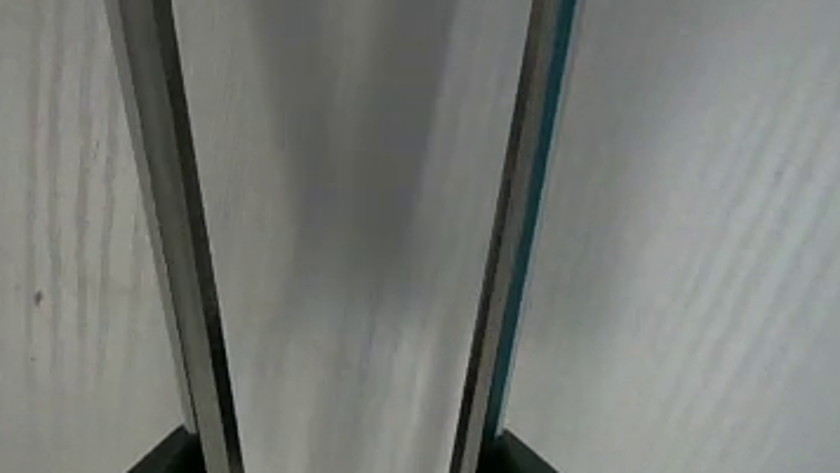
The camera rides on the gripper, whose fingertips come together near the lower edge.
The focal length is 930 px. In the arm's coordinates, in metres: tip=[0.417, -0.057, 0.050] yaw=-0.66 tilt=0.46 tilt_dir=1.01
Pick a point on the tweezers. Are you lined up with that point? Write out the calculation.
Tweezers: at (163, 245)
Going straight down, the gripper lands at: (350, 374)
Gap right in the picture ~ -0.034 m
Gap up in the picture ~ 0.026 m
Picture right, in the arm's axes = (cos(yaw), sin(yaw)) = (cos(-0.66), sin(-0.66)) = (0.790, -0.613)
Picture up, in the arm's axes = (-sin(yaw), cos(yaw)) = (0.613, 0.790)
Move = gap right * picture right + gap up * picture up = -0.034 * (0.790, -0.613) + 0.026 * (0.613, 0.790) = (-0.011, 0.041) m
New position = tip + move = (0.417, -0.057) + (-0.011, 0.041) = (0.406, -0.016) m
Length of the move = sqrt((-0.011)**2 + 0.041**2) = 0.042 m
Lined up (within 0.02 m)? 0.042 >= 0.02, so no
